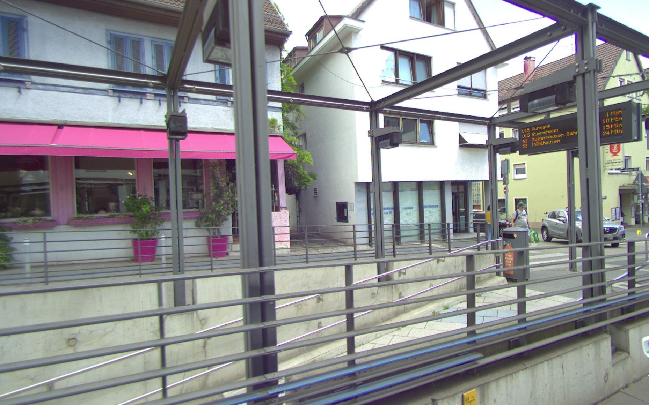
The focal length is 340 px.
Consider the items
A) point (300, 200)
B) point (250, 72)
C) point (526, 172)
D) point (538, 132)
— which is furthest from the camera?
point (526, 172)

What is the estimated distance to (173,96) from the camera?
3.97 metres

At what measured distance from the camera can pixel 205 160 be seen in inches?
428

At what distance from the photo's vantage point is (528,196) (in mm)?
27823

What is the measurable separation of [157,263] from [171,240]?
5678 mm

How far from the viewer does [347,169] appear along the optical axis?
1406 cm

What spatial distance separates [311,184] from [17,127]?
36.9 ft

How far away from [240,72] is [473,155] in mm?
17465

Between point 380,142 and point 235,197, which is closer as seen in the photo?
point 235,197

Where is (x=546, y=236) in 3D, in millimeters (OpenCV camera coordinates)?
(11651, 1731, 18048)

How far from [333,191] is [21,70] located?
12263mm

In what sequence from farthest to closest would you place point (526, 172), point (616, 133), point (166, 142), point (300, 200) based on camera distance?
point (526, 172), point (300, 200), point (616, 133), point (166, 142)

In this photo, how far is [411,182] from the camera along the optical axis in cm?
1535

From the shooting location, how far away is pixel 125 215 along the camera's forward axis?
970cm

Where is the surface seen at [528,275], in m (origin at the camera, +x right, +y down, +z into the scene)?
(4.36, 1.49, 7.35)

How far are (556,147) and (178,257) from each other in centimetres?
958

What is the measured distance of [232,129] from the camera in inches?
52.3

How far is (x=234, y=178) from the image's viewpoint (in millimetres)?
1457

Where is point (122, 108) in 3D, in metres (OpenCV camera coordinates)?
(-5.77, -2.57, 9.83)

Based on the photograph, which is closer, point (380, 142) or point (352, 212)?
point (380, 142)

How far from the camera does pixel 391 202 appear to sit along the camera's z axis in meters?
14.8

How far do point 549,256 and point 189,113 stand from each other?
39.2 ft

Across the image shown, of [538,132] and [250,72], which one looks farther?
[538,132]
